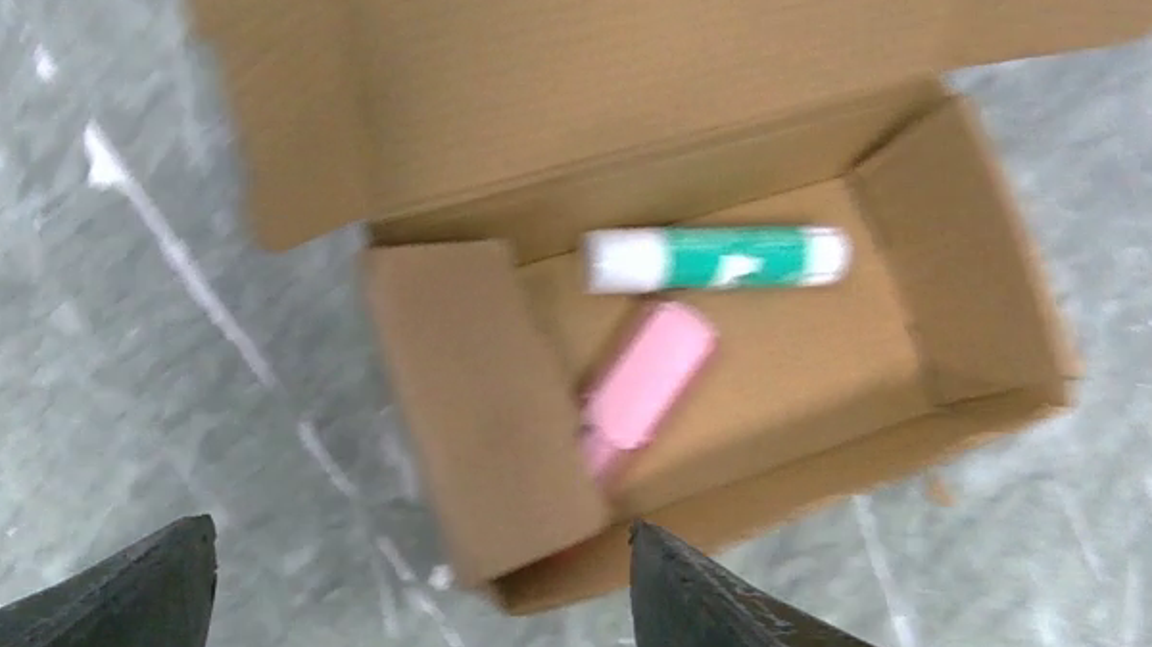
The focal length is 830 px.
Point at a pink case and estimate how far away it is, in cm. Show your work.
Pixel: (657, 365)
Opposite edges: (609, 368), (668, 411)
Span in the image = sqrt((668 - 609)^2 + (411 - 368)^2) = 73 px
Actual span: about 2.2 cm
Depth = focal length * actual span / span in the image = 830 * 2.2 / 73 = 25.0 cm
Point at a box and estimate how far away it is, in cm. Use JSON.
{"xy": [494, 112], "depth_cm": 20.1}
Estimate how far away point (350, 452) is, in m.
0.252
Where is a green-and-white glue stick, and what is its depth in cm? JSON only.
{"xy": [759, 256], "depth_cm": 25.5}
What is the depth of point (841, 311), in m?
0.279
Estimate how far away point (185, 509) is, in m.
0.244
